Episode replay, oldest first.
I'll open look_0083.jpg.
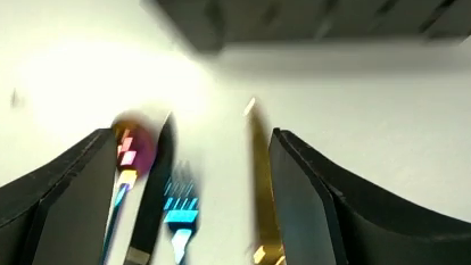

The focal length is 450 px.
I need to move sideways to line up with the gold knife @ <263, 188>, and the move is 2.0 in right.
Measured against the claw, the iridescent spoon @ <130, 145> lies left.
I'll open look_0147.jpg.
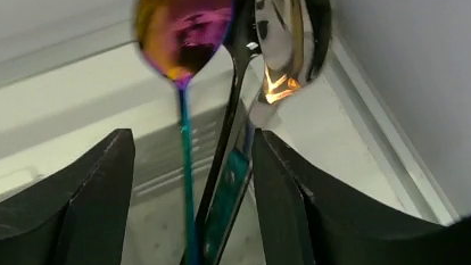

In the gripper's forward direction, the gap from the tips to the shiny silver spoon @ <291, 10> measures 1.6 in.
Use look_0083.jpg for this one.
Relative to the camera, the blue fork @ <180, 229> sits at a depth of 12.8 in.
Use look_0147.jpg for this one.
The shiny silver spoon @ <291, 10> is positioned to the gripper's right.
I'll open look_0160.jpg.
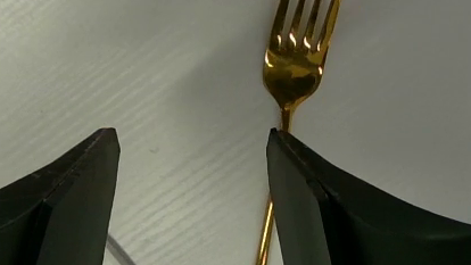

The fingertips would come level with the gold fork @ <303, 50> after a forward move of 1.6 in.
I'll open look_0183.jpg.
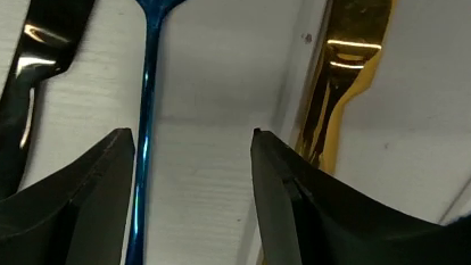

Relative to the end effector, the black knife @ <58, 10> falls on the left.
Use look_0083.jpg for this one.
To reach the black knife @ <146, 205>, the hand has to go left.
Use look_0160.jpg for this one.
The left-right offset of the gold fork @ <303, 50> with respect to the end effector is 1.7 in right.
